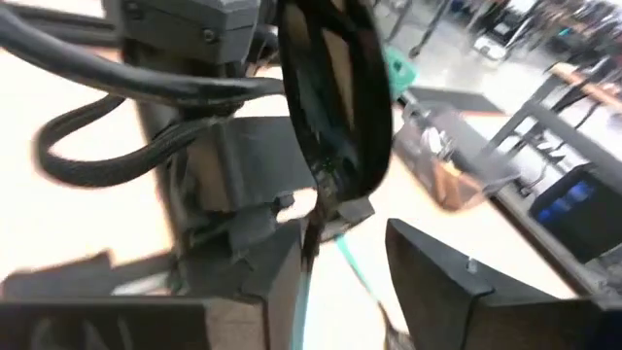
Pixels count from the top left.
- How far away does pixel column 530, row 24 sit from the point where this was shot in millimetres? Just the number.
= 4721
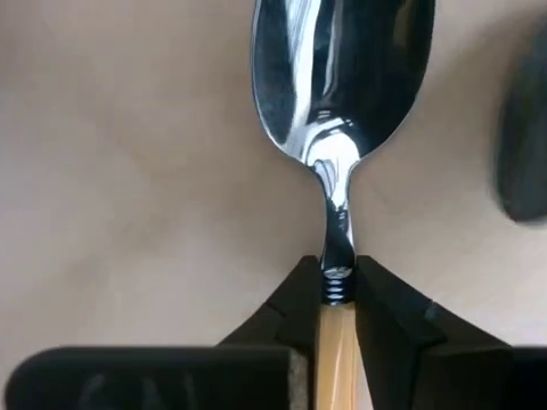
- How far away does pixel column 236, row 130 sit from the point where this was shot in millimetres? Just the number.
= 97
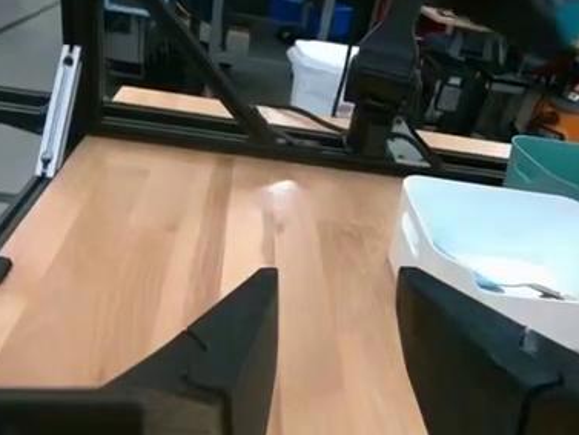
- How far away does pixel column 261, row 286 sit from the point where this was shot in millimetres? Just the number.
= 93
